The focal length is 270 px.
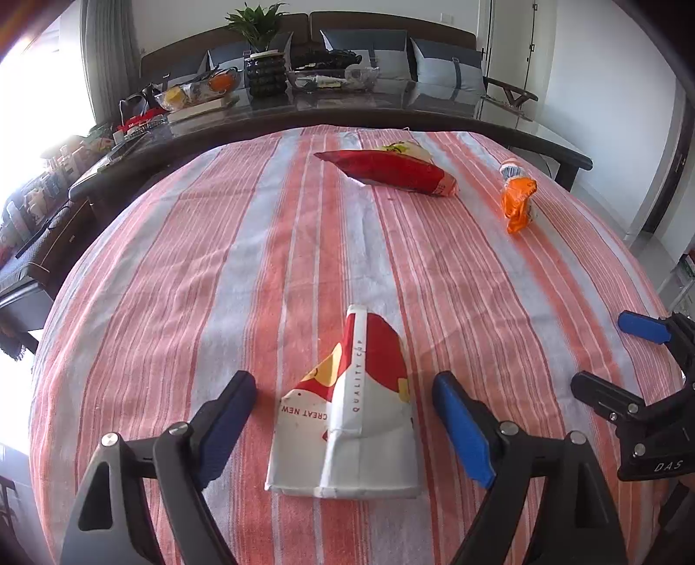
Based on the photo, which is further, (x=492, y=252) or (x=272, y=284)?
(x=492, y=252)

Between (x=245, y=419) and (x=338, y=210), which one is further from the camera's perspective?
(x=338, y=210)

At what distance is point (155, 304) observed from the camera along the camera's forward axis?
0.145m

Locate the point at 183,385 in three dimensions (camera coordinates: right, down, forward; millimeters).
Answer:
(-82, 44, 114)

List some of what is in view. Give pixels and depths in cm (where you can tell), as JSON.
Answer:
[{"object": "red snack wrapper", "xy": [386, 172], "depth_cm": 19.8}, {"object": "dark glass table", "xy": [347, 108]}, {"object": "pale yellow wrapper", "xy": [403, 148]}, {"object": "round table", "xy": [182, 260], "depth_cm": 17.0}]

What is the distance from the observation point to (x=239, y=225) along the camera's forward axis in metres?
0.193

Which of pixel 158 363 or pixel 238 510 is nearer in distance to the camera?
pixel 238 510

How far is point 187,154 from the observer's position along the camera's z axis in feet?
1.132

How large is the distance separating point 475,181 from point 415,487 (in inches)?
11.58

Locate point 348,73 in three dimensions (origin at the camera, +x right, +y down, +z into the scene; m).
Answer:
(0.012, -0.515, 0.443)

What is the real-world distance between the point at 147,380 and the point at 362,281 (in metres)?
0.138

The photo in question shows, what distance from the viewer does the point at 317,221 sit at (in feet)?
0.633

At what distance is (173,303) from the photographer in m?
0.146

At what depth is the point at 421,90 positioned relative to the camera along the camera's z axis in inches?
50.88

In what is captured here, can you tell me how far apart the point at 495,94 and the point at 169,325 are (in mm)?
2344

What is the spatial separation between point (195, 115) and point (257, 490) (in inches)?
28.08

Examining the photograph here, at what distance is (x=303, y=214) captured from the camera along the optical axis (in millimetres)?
198

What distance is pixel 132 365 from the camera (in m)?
0.117
